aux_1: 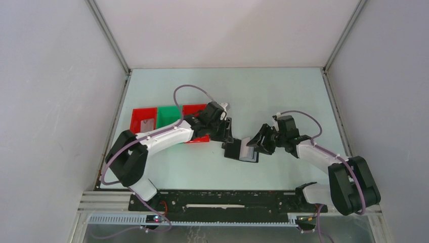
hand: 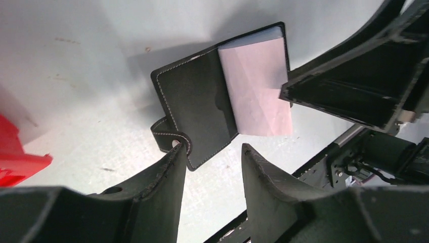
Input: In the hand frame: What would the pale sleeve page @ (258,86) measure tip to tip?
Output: 10.2 cm
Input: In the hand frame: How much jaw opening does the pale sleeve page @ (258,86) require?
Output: 5.7 cm
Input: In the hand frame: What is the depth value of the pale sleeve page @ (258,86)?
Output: 20.5 cm
